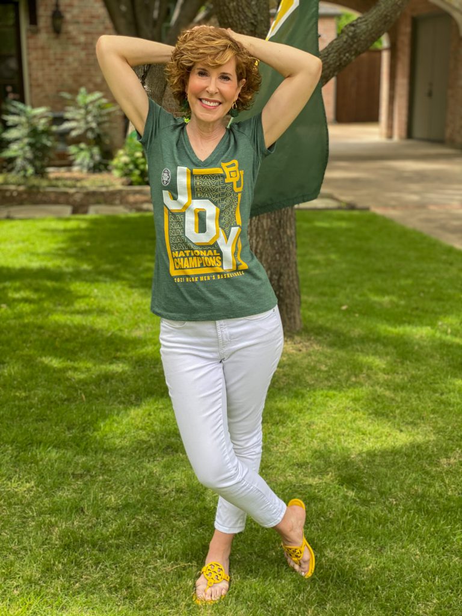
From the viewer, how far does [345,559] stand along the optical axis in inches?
105

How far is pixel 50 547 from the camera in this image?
2.70m

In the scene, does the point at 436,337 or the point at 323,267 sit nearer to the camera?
the point at 436,337

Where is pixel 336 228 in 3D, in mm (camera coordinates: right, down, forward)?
(1144, -864, 8195)

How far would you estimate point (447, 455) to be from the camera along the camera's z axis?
3426mm

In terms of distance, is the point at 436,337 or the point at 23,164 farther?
the point at 23,164

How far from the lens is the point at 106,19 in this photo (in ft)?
44.9

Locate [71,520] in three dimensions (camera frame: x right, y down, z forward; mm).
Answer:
(-608, 807, 2877)

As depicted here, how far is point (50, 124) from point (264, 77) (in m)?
10.9

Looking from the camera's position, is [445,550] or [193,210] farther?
[445,550]

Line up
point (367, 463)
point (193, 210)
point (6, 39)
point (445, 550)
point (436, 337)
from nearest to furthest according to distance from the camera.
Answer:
1. point (193, 210)
2. point (445, 550)
3. point (367, 463)
4. point (436, 337)
5. point (6, 39)

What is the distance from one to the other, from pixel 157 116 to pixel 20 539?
1.58 m

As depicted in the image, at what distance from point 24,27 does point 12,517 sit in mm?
12564

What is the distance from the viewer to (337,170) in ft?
45.5

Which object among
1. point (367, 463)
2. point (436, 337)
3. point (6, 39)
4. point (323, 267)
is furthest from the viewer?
point (6, 39)

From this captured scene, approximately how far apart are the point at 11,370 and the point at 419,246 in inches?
175

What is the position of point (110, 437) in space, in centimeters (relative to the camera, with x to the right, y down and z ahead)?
(-56, 61, 354)

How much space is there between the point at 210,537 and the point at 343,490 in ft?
2.09

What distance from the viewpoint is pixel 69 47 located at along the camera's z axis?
13.7 meters

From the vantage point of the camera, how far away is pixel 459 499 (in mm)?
3053

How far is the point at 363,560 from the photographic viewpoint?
2654 mm

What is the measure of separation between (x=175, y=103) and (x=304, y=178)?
992 mm

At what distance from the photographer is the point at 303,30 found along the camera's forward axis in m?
3.44
